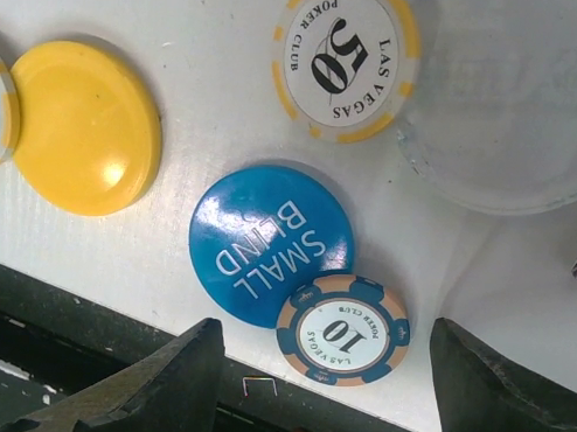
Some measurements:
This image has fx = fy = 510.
Question: Tell me if the chip near (343, 327) is wider than 2 cm. Yes or no?
Answer: Yes.

Question: Give the depth of the chip near (343, 327) relative to the camera.
Answer: 15.0 cm.

